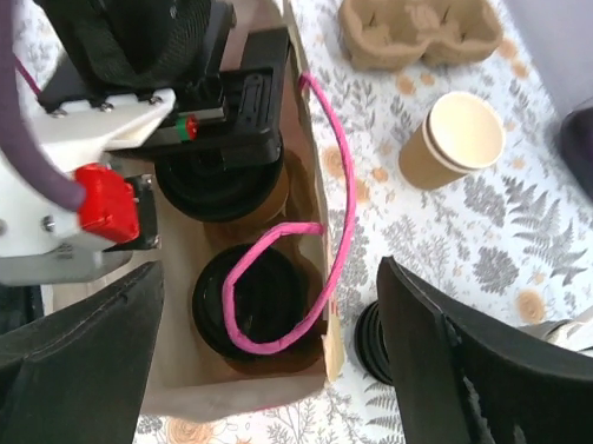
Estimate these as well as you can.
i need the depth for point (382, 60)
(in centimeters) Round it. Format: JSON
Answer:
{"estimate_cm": 56}
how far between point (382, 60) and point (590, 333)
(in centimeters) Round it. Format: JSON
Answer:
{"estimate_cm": 36}
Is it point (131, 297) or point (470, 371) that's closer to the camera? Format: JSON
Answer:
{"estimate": "point (470, 371)"}
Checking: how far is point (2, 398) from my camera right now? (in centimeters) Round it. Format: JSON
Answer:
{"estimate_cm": 6}
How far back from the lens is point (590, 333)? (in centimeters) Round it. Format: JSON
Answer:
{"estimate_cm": 37}
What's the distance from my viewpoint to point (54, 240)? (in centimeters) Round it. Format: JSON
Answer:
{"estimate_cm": 14}
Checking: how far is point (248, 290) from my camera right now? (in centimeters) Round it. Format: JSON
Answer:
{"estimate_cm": 36}
